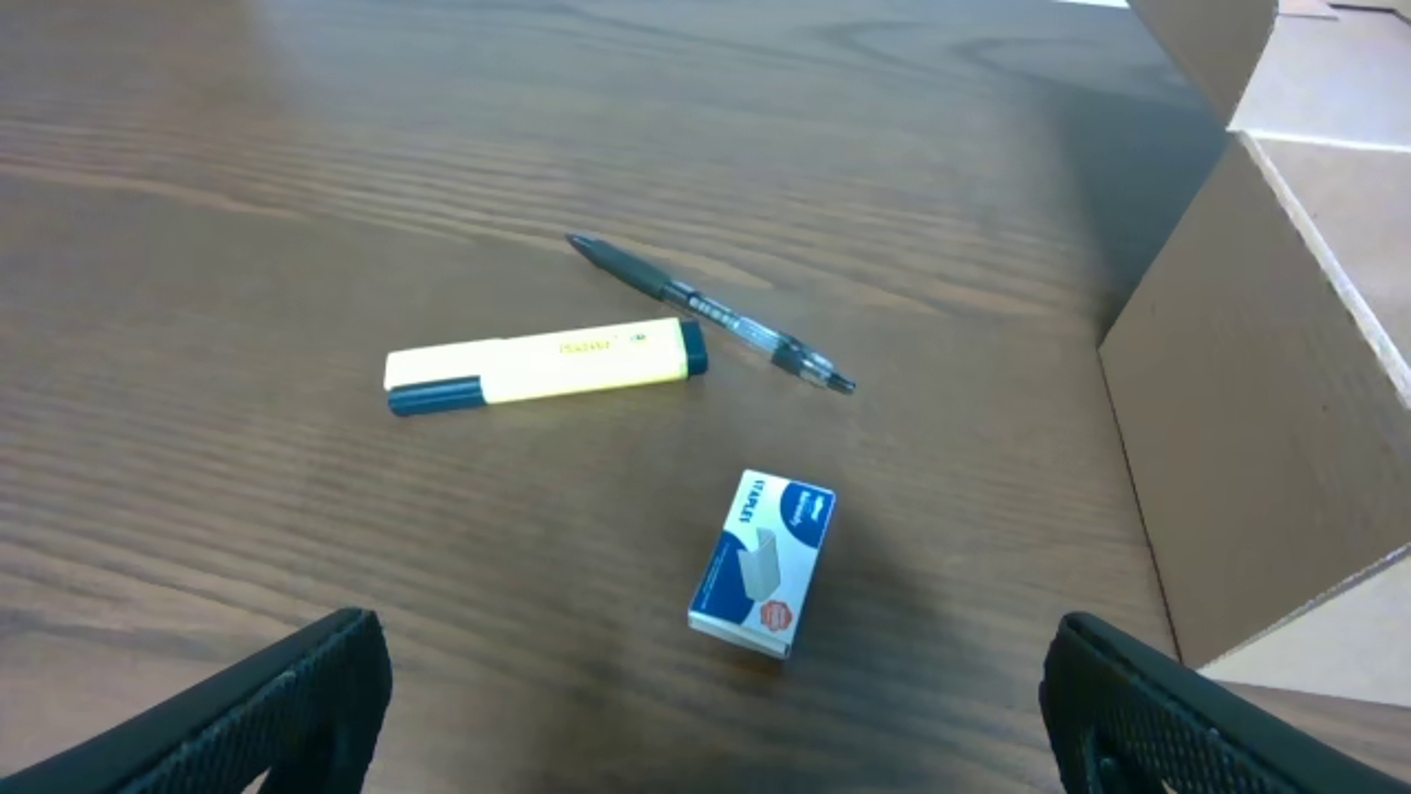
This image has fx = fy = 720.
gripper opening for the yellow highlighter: 23 mm
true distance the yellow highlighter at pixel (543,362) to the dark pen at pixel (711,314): 72 mm
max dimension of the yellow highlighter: 115 mm
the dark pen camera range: 293 mm
